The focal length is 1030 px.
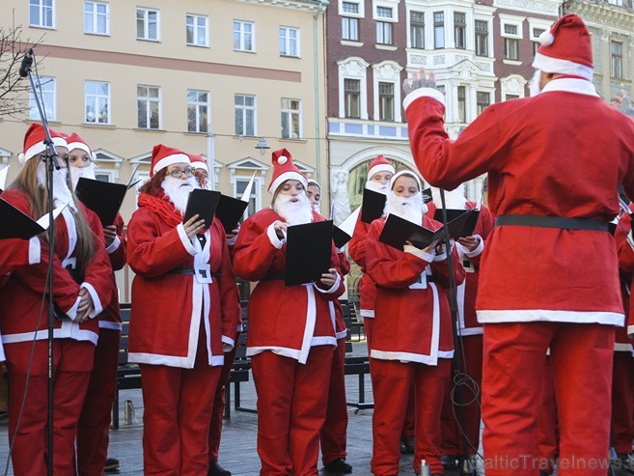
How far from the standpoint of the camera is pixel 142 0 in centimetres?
3586

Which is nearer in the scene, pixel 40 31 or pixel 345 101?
pixel 40 31

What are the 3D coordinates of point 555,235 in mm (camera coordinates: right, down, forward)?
(1075, -13, 4635)

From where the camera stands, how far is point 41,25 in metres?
33.9

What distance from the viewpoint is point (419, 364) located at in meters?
7.26

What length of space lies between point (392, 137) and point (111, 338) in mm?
34136

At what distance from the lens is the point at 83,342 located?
6.32 metres

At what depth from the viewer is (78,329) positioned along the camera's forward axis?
20.5 ft

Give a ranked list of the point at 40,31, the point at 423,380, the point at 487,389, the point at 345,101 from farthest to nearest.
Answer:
1. the point at 345,101
2. the point at 40,31
3. the point at 423,380
4. the point at 487,389

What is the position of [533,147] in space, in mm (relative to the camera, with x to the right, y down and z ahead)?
(974, -409, 4633)

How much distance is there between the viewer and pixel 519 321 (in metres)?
4.57

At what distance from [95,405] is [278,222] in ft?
5.82

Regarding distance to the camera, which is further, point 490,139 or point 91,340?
point 91,340

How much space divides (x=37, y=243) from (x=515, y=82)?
40029 millimetres

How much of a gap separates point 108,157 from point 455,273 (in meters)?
28.7

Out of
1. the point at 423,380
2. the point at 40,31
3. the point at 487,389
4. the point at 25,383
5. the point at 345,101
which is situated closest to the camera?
the point at 487,389

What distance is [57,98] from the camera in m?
33.9

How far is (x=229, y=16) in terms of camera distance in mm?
37543

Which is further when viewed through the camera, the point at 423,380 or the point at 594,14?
the point at 594,14

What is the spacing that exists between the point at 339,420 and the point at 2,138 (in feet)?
90.4

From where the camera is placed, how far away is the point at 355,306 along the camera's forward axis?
29.7 meters

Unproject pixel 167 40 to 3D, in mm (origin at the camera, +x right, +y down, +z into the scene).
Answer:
(-5254, -6950, 36288)

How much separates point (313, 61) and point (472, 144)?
116ft
